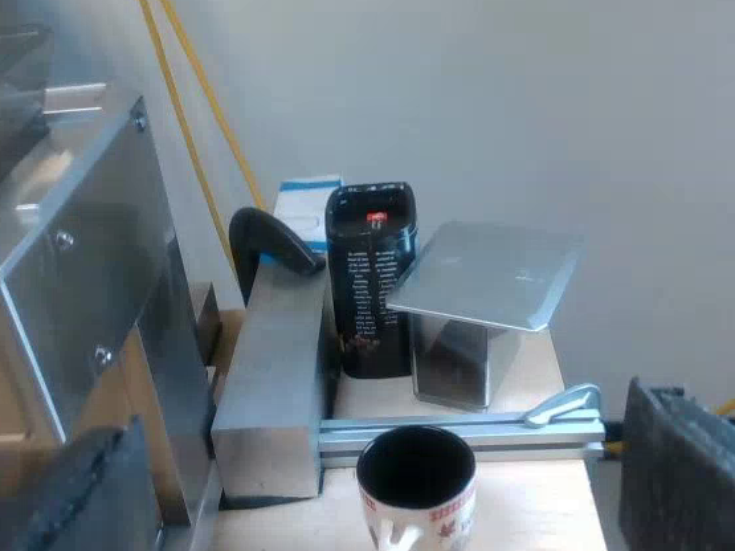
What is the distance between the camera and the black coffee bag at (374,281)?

72.0 centimetres.

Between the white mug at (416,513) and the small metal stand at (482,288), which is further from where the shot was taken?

The small metal stand.

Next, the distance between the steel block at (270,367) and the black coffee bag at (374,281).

12.1 centimetres.

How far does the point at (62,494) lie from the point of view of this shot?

8.0 centimetres.

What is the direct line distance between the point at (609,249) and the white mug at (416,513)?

90.0 centimetres.

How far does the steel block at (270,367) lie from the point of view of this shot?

67.9 centimetres.

